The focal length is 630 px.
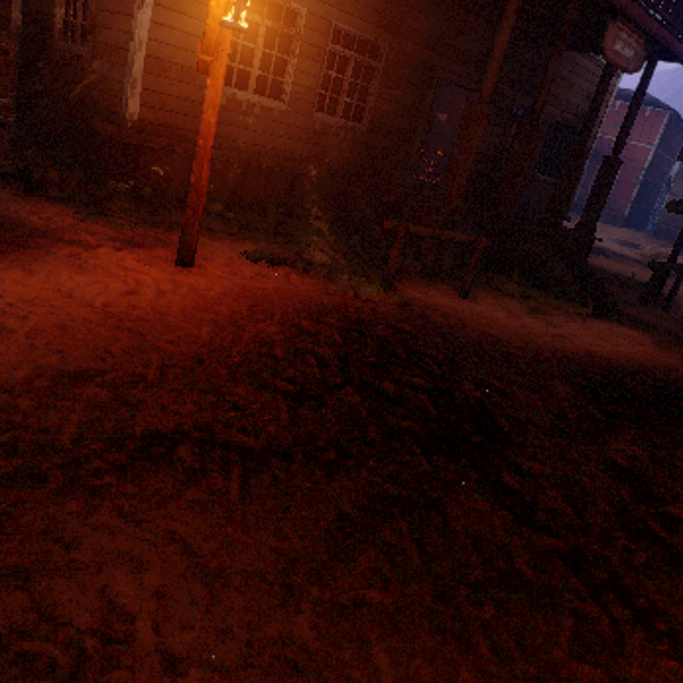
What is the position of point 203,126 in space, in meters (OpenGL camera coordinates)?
(-1.44, 2.20, -6.66)

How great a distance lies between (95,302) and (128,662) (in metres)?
3.76

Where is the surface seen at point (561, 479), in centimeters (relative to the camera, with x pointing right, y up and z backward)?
(159, -101, -454)

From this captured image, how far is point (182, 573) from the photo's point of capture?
2658 millimetres

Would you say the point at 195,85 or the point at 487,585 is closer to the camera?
the point at 487,585

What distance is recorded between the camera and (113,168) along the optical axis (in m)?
9.66

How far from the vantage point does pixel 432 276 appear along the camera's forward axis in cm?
1047

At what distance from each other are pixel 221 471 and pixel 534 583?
179 centimetres

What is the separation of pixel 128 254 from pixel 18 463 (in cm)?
428

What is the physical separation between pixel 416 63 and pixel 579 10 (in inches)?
116

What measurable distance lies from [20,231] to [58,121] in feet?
16.5

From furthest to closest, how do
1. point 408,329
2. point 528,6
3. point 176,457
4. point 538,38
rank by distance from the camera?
1. point 538,38
2. point 528,6
3. point 408,329
4. point 176,457

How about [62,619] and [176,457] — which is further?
[176,457]

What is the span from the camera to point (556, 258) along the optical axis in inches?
451

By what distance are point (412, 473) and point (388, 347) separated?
247 centimetres

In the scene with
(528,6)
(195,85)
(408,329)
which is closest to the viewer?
(408,329)

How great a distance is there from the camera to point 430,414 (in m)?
5.00

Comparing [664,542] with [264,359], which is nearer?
[664,542]

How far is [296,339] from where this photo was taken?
588cm

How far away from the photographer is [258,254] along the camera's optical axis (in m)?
8.17

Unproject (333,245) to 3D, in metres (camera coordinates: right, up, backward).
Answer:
(-0.14, 1.53, -10.33)

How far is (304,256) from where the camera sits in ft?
30.3

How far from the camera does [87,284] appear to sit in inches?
228
